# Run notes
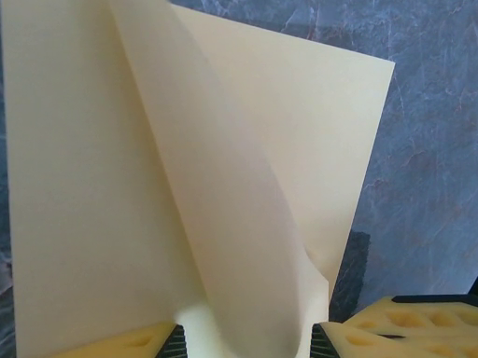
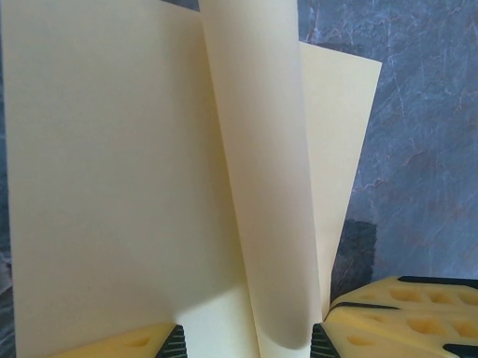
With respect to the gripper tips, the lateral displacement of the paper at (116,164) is 25 millimeters left.
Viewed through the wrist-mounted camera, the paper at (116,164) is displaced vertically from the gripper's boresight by 48 millimeters up.
